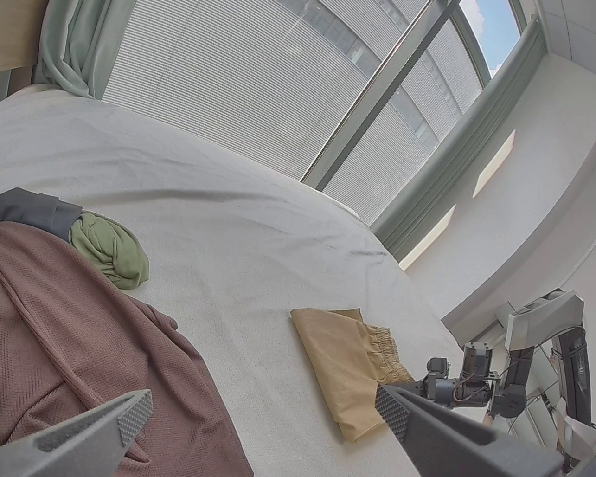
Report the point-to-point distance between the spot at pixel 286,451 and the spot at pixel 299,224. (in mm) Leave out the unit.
691
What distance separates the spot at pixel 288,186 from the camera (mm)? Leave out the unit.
1215
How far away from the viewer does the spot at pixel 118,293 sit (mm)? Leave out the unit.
219
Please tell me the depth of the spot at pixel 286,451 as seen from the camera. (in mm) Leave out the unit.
227
